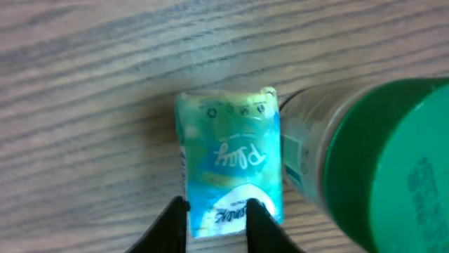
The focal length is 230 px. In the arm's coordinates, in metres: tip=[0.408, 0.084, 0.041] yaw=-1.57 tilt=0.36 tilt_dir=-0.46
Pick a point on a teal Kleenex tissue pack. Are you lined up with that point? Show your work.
Teal Kleenex tissue pack: at (226, 120)
Where the gripper would land: (218, 196)
Error right in the image: about 0.004 m
Error up in the image: about 0.036 m
Image right, in the arm's axes = (cos(yaw), sin(yaw)) = (cos(-1.57), sin(-1.57)) = (0.001, -1.000)
Image up, in the arm's axes = (-sin(yaw), cos(yaw)) = (1.000, 0.001)
Move = error right * image right + error up * image up = 0.004 * (0.001, -1.000) + 0.036 * (1.000, 0.001) = (0.036, -0.004) m
Goal = tip + move = (0.408, 0.084) + (0.036, -0.004) = (0.444, 0.080) m
Distance to move = sqrt(0.036^2 + (-0.004)^2) = 0.036 m
Lined up (within 0.02 m)? 0.036 >= 0.02, so no
